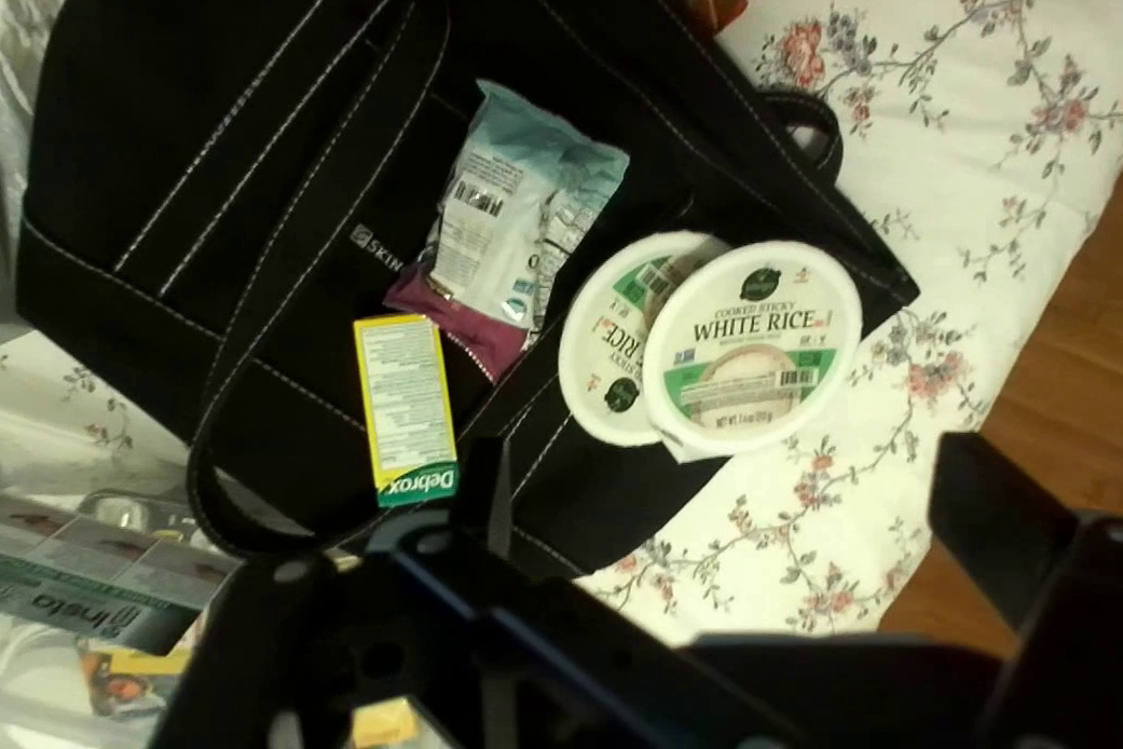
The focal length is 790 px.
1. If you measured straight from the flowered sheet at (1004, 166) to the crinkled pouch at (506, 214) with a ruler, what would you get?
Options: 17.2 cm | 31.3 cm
31.3 cm
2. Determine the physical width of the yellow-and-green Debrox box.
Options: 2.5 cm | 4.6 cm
4.6 cm
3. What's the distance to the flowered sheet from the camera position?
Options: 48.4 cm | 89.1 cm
48.4 cm
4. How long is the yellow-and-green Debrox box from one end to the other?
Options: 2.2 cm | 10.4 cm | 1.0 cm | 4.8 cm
10.4 cm
